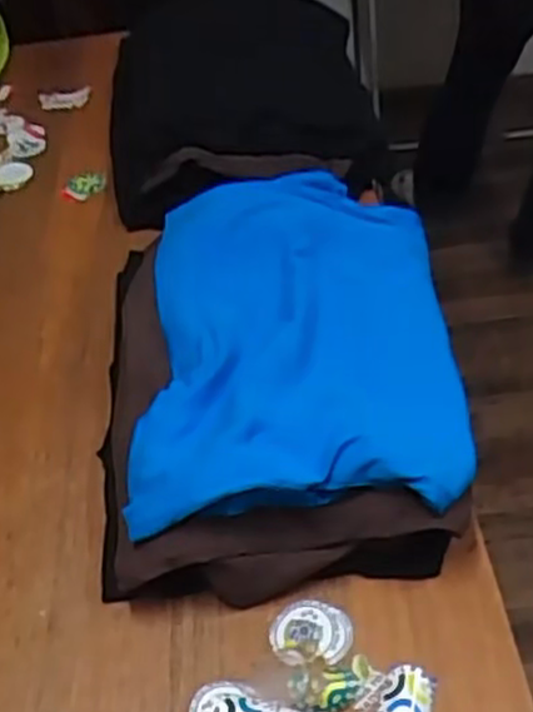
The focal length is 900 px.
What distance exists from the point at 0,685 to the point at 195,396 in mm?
321

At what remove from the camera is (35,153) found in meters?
1.375

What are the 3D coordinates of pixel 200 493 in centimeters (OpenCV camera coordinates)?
(-5.6, 11.8, 76.8)

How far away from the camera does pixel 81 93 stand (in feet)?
4.824

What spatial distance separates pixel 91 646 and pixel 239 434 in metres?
0.233

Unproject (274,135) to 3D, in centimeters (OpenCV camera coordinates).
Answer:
(1.2, -28.6, 123.2)

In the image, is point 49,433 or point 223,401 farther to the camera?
point 49,433

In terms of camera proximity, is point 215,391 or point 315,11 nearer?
point 215,391

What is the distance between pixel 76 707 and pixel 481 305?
175.4 centimetres

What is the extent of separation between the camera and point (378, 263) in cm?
111.6

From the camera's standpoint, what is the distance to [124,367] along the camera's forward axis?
0.955 meters

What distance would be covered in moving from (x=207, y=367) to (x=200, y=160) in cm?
38.6

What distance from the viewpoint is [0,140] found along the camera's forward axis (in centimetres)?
141.8

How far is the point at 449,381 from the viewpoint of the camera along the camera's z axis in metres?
0.939

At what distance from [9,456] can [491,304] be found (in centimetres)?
159.5

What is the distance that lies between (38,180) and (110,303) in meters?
0.296

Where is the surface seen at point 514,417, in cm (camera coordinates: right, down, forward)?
(55.2, 13.7, 198.5)

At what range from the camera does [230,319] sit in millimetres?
990

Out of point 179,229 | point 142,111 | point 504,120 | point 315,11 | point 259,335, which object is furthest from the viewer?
point 504,120

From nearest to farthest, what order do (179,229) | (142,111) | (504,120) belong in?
(179,229) → (142,111) → (504,120)

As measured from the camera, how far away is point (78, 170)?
1.327 m

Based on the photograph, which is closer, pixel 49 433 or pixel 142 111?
pixel 49 433

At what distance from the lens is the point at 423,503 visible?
779mm
